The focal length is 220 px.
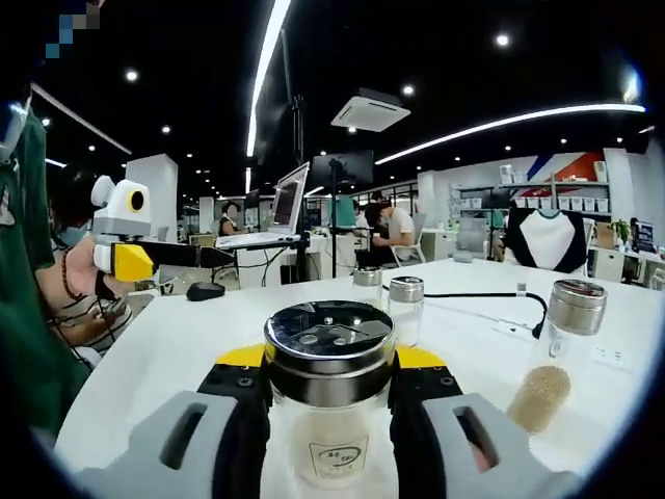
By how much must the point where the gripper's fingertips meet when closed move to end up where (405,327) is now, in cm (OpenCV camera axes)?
(8.0, 3.9, 11.5)

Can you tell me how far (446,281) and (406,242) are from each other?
60.75 inches

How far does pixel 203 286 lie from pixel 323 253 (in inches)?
64.64

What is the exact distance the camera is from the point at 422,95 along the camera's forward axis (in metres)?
2.34

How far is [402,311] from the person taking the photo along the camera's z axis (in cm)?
24.2

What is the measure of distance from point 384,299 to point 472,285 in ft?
0.85

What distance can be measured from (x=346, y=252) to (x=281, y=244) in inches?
64.09

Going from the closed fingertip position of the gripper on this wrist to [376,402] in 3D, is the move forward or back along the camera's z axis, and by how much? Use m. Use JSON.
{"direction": "back", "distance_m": 0.052}

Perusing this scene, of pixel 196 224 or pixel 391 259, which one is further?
pixel 196 224

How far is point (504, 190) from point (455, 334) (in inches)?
140.79

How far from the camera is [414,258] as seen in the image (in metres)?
2.14

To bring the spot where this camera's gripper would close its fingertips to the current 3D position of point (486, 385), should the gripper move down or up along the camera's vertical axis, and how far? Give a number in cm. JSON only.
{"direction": "down", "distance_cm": 8.2}

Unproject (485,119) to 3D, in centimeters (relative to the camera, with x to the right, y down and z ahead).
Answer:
(269.1, -226.1, 257.9)

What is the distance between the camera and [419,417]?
49 mm

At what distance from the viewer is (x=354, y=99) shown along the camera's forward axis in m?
2.22

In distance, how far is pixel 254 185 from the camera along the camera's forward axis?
16.649 ft

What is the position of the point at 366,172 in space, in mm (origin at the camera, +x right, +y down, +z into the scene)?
(329, -711, 1910)

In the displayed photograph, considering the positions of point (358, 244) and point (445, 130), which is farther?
point (445, 130)

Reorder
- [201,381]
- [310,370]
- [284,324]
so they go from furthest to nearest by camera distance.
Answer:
[201,381]
[284,324]
[310,370]

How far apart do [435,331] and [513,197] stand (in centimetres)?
499.6

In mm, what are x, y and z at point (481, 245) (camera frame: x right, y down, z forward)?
(2108, -52, 2541)

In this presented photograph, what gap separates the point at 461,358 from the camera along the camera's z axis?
0.676 ft

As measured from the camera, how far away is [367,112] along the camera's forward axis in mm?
2584

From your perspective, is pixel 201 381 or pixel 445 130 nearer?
pixel 201 381

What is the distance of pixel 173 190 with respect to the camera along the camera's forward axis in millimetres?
3504

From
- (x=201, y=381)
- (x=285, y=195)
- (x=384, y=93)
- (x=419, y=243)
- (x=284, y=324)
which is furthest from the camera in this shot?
(x=384, y=93)

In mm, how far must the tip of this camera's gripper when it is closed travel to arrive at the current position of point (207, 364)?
196
